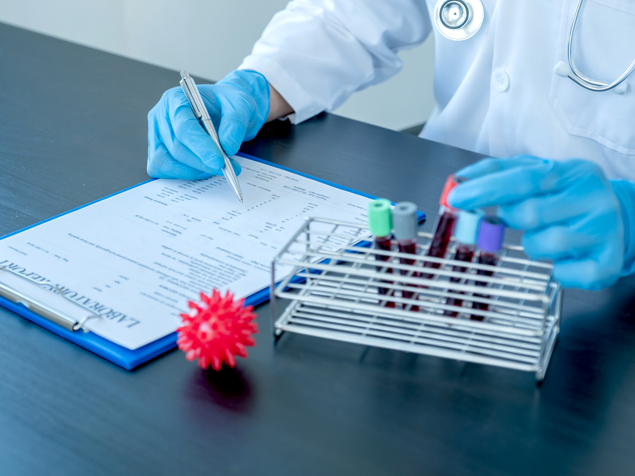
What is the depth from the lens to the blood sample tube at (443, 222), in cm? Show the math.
Opposite edges: (456, 177), (434, 268)
Real size across the line of sight ~ 6.2 cm
Apparent size = sqrt((456 - 434)**2 + (268 - 177)**2) = 94 px
Focal length ~ 1240 px
Depth = focal length * real size / apparent size = 1240 * 6.2 / 94 = 81.8 cm
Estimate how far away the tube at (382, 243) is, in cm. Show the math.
Opposite edges: (378, 199), (385, 306)
Real size across the line of sight ~ 7.2 cm
Apparent size = sqrt((385 - 378)**2 + (306 - 199)**2) = 107 px
Depth = focal length * real size / apparent size = 1240 * 7.2 / 107 = 83.4 cm
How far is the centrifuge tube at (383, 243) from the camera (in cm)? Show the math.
Opposite edges: (378, 199), (387, 306)
Real size across the line of sight ~ 7.3 cm
Apparent size = sqrt((387 - 378)**2 + (306 - 199)**2) = 107 px
Depth = focal length * real size / apparent size = 1240 * 7.3 / 107 = 84.6 cm
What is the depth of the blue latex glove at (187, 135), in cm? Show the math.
Opposite edges: (147, 116), (267, 115)
Real size across the line of sight ~ 10.5 cm
Apparent size = sqrt((267 - 147)**2 + (116 - 115)**2) = 120 px
Depth = focal length * real size / apparent size = 1240 * 10.5 / 120 = 108.5 cm
